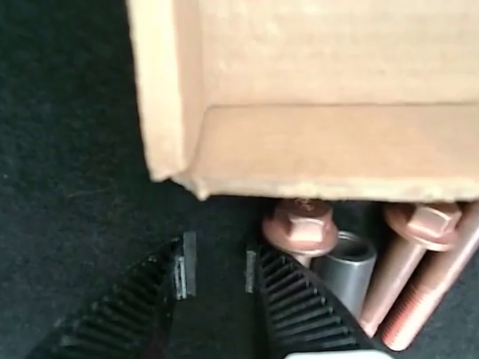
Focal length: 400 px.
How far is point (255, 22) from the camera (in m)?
0.096
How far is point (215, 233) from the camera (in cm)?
13.3
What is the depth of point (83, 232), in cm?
13.4
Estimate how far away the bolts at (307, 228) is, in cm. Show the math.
Real size ≈ 2.1 cm
Opposite edges: (262, 228), (337, 228)
Apparent size = 337 - 262 = 75 px
Depth = focal length * real size / apparent size = 400 * 2.1 / 75 = 11.2 cm
